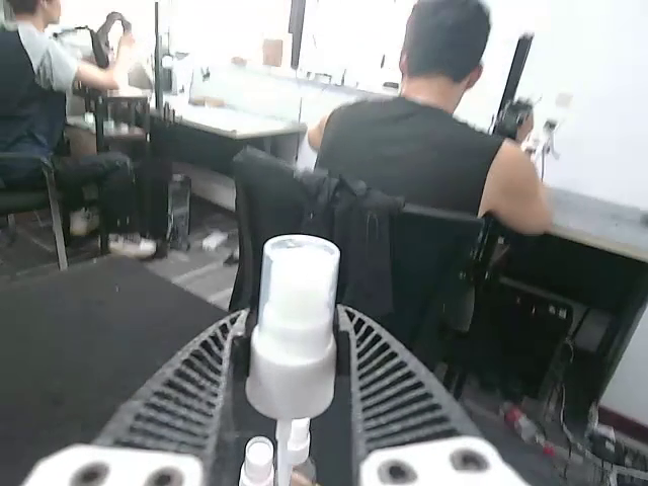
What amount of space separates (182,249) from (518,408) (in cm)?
164.1

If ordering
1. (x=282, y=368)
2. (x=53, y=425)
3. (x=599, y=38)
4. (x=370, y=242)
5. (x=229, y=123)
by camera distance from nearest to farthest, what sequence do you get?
(x=282, y=368) < (x=53, y=425) < (x=370, y=242) < (x=599, y=38) < (x=229, y=123)

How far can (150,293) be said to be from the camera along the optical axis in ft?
2.51

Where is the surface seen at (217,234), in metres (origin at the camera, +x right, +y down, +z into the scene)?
(-0.554, -0.018, 2.534)

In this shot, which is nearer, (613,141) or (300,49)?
(613,141)

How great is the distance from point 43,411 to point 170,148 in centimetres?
216.0

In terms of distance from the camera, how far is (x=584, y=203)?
5.122 feet

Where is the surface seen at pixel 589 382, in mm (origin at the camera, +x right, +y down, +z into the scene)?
(955, 507, 1612)

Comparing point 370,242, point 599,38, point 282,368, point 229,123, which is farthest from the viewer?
point 229,123

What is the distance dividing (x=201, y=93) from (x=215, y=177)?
0.57 metres

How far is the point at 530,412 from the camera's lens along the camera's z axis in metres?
1.47

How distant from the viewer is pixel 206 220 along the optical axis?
269.2cm

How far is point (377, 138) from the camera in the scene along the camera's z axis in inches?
35.51

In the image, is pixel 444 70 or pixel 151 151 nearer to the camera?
pixel 444 70

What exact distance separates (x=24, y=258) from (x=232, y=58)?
5.019ft

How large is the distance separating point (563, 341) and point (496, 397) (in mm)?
296

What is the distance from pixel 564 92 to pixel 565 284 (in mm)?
693

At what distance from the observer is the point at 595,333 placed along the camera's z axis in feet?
5.20

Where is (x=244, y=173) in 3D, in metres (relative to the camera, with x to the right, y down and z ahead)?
(-0.135, -0.119, 0.850)

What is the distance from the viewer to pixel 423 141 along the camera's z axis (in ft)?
2.85

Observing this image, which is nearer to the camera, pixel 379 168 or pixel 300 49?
pixel 379 168

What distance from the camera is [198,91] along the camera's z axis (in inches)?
113.76

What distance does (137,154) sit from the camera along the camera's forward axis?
2384 millimetres
